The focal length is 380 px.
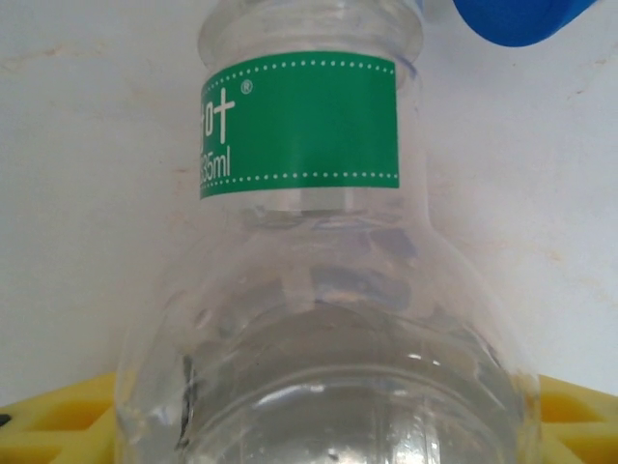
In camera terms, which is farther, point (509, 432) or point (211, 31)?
point (211, 31)

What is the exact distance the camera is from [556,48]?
0.111 meters

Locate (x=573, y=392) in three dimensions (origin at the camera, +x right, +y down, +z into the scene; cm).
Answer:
(4.8, 2.9, 6.9)

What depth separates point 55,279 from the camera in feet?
0.297

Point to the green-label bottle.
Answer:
[319, 290]

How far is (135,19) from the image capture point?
0.095 meters

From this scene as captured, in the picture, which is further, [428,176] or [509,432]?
[428,176]

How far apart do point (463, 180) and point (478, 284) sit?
0.096 ft

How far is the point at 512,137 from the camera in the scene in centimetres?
10.8

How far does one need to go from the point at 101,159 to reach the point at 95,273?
0.028 meters

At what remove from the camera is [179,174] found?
0.095 m

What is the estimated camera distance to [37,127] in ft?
0.298

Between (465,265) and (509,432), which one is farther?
(465,265)

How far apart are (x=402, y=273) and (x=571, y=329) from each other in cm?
5.6

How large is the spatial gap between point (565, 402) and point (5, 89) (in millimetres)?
138

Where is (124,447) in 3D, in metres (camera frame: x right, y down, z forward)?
(-0.030, 0.035, 0.061)

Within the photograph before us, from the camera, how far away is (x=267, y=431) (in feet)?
0.200

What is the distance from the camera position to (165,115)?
0.095 metres
